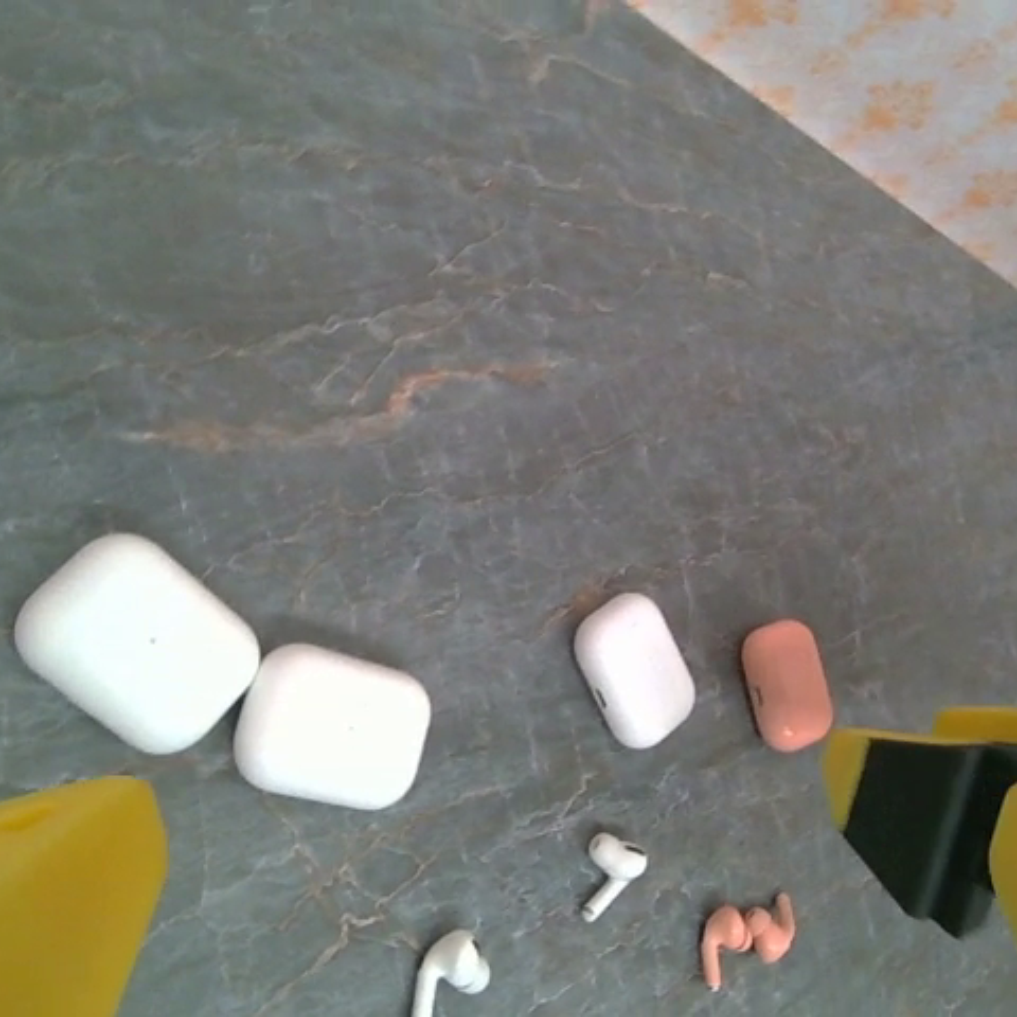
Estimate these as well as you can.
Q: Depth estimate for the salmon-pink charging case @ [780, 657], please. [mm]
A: ~394 millimeters
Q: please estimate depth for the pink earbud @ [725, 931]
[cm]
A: ~34.6 centimeters
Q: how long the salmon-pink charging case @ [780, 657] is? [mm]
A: ~59 millimeters
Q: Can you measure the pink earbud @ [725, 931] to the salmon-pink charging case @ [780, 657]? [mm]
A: ~122 millimeters
